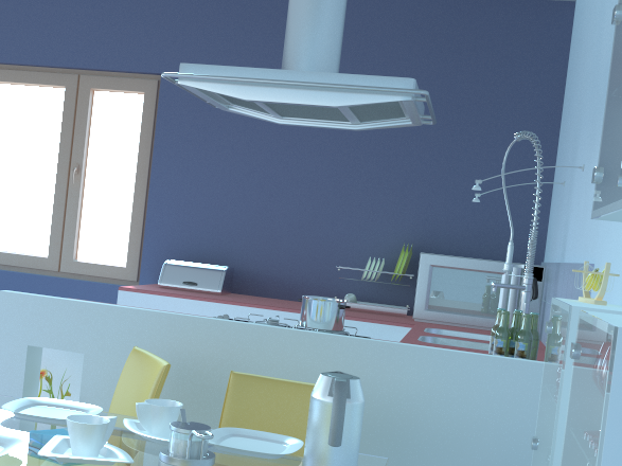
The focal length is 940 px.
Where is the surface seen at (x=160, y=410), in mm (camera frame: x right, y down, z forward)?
(-349, 413, 2152)

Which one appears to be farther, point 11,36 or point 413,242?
point 11,36

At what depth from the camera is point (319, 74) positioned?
3.11 m

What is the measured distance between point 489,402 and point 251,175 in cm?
271

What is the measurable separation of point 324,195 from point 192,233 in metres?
0.80

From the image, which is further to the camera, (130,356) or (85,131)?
(85,131)

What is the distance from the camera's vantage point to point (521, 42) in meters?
5.15

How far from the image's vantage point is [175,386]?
3.14 metres

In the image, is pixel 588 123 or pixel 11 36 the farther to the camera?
pixel 11 36

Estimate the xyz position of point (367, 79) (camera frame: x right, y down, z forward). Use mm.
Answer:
(179, -493, 3083)

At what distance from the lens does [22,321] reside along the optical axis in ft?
10.6

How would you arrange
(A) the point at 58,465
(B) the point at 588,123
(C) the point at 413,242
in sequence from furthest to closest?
1. (C) the point at 413,242
2. (B) the point at 588,123
3. (A) the point at 58,465

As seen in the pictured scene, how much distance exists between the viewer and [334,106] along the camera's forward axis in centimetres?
310

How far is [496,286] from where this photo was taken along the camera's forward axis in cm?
394

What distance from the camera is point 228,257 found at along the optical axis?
5.38m

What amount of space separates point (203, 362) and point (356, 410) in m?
1.23

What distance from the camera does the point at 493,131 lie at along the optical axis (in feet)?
16.9

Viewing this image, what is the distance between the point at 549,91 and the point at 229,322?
2725mm

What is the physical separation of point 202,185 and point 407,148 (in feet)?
3.87

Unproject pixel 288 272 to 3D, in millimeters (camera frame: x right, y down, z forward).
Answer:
(-127, 226, 5322)

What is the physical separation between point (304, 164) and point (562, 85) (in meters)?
1.43

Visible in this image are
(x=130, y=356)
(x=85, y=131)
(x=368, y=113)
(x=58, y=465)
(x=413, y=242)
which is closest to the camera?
(x=58, y=465)

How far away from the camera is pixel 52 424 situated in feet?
7.20
